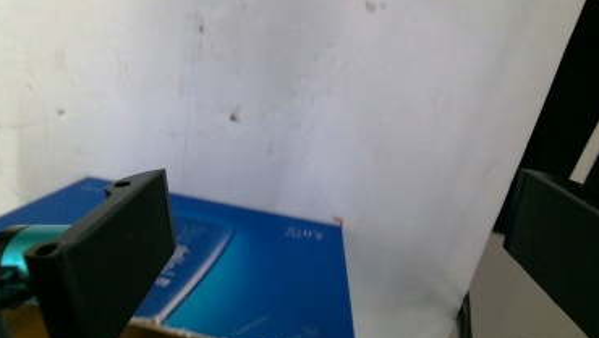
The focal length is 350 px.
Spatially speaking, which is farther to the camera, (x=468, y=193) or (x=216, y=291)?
(x=468, y=193)

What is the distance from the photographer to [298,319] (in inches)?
7.91

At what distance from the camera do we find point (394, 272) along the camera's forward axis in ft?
1.138

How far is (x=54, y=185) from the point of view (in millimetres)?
339

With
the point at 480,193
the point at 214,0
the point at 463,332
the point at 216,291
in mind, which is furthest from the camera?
the point at 463,332

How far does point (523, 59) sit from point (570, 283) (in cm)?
27.0

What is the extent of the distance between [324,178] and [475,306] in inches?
40.96

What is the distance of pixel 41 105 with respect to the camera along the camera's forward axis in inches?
12.50

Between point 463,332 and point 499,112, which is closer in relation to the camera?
point 499,112

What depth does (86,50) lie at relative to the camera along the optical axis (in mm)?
302

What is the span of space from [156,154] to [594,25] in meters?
0.425

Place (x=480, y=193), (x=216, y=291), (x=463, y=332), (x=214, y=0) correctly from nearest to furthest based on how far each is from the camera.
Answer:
(x=216, y=291)
(x=214, y=0)
(x=480, y=193)
(x=463, y=332)

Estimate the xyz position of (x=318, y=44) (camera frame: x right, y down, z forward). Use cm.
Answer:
(1.5, -10.2, 29.0)

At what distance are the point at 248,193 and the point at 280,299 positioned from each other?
0.442ft

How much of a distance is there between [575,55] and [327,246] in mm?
303

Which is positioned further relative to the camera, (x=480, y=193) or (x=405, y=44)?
(x=480, y=193)

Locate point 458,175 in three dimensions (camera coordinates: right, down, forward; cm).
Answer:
(14.5, 0.6, 31.6)

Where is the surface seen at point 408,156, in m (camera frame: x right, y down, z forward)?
(0.098, -0.011, 0.313)

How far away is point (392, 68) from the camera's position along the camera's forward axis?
0.960 feet

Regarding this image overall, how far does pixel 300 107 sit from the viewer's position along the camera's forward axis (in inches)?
12.02

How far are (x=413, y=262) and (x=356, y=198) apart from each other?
0.297ft

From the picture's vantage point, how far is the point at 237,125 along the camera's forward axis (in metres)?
0.313

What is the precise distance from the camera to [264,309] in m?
0.203
